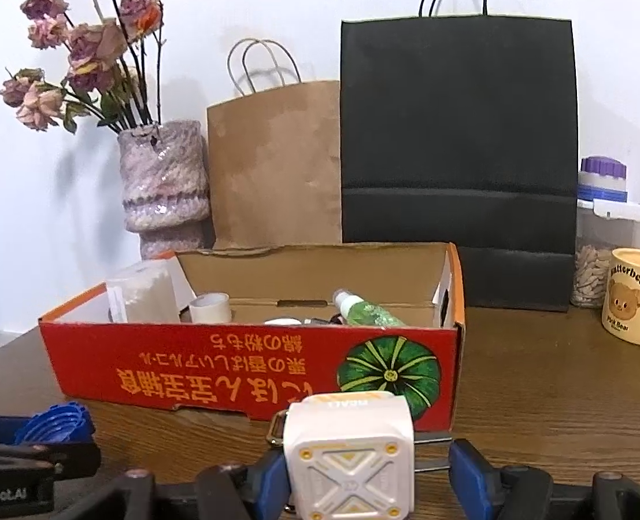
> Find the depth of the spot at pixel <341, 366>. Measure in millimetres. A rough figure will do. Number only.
236
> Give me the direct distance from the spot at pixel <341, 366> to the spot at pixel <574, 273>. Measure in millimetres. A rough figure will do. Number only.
324
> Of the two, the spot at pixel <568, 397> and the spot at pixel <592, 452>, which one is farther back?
spot at pixel <568, 397>
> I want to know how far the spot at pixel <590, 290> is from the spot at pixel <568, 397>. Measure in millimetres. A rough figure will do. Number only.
208
